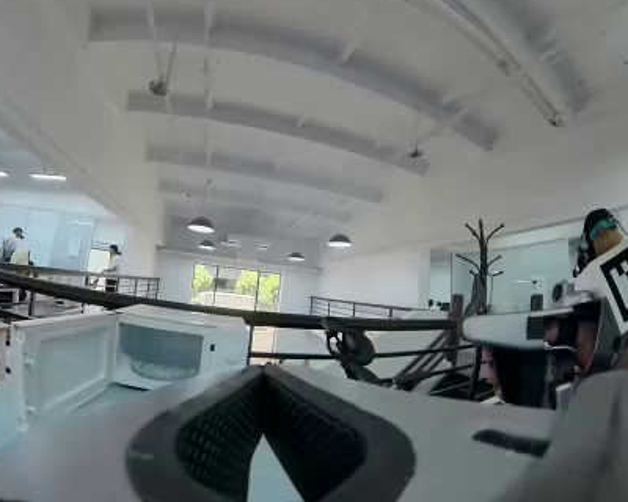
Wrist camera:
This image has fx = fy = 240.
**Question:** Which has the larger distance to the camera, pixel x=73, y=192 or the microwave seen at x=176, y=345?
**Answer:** That would be pixel x=73, y=192.

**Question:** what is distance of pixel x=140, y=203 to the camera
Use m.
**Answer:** 4.038 metres or so.

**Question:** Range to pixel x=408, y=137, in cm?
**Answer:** It's 385.4 centimetres away.

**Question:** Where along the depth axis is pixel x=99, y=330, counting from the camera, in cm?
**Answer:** The camera is 47.5 centimetres from pixel x=99, y=330.

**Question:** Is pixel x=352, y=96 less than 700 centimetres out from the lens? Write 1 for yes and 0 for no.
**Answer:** 1

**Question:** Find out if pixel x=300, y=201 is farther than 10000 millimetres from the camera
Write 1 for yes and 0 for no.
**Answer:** 0

